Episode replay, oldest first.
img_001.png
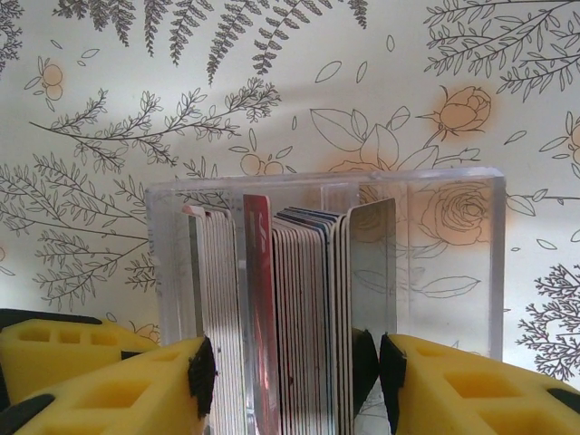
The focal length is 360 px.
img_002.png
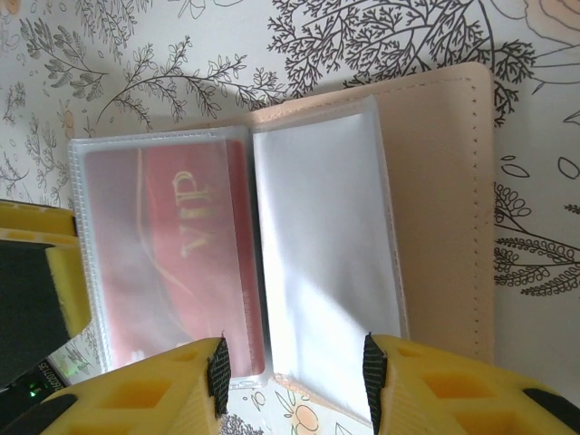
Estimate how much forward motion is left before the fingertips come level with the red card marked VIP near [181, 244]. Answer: 3.3 centimeters
